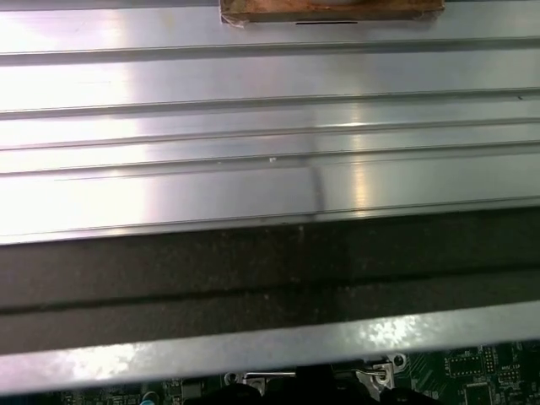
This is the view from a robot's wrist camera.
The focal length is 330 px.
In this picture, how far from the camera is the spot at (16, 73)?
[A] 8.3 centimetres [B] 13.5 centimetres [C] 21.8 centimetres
C
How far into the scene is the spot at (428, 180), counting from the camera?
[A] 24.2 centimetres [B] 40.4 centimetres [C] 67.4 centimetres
A
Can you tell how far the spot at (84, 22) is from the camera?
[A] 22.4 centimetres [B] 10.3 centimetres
A
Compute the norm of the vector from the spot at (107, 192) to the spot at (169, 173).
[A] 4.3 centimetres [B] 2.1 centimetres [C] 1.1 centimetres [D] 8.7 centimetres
A
